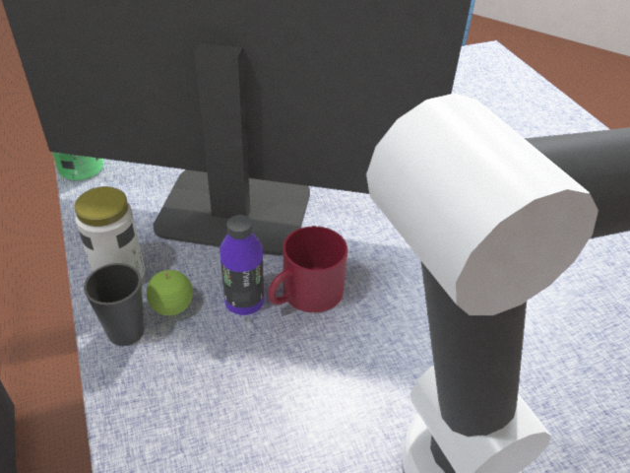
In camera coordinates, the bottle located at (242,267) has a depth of 752 millimetres.
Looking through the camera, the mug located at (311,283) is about 782 millimetres away.
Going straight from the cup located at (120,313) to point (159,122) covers 294 millimetres.
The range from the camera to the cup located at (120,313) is 719 millimetres.
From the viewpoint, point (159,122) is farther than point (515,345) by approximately 415 millimetres.
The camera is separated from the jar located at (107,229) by 753 millimetres.
